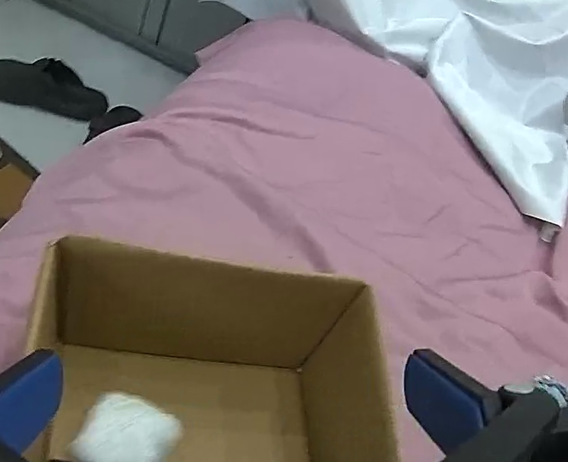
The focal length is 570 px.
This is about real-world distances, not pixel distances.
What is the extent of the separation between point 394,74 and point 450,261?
27.8cm

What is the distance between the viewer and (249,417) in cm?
30.6

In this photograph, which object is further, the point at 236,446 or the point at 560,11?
the point at 560,11

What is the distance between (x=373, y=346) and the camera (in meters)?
0.259

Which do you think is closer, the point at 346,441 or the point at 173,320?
the point at 346,441

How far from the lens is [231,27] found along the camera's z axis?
128.1 centimetres

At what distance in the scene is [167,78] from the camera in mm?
1343

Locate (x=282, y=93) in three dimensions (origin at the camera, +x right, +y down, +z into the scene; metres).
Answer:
(-0.001, -0.135, 0.545)

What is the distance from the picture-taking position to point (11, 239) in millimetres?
347

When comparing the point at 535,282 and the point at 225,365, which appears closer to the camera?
the point at 225,365

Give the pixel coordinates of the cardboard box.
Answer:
(348, 383)

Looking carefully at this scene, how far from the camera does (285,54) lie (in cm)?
60.1

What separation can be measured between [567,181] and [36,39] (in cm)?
123.5

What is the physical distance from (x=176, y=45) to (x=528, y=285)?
44.54 inches

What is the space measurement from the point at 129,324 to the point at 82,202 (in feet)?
0.404

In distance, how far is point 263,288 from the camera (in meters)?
0.273

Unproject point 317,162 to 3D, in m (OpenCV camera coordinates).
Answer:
(0.029, -0.060, 0.492)

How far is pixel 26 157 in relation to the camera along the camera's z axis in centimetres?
99.4

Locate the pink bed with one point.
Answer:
(318, 170)
